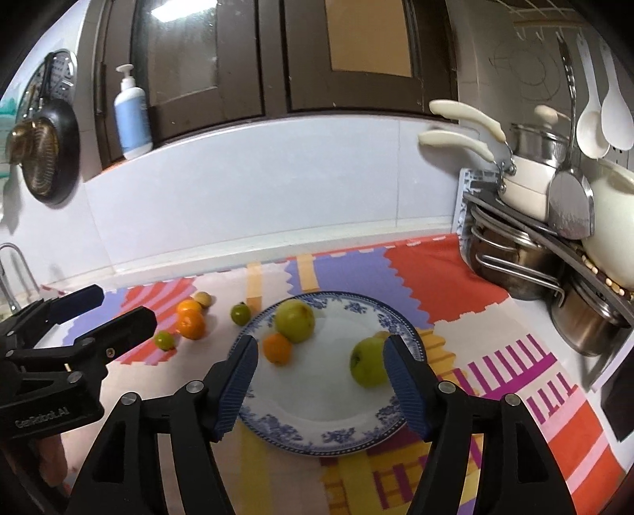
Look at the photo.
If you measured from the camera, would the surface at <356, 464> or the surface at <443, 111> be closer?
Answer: The surface at <356, 464>.
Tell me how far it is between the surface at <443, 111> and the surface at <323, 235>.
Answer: 289mm.
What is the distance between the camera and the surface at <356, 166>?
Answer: 366mm.
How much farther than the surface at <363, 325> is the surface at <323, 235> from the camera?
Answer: 123mm.
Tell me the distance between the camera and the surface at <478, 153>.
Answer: 294mm.
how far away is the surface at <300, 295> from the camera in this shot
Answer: 339mm.
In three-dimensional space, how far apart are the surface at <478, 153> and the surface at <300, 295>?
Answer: 359mm.
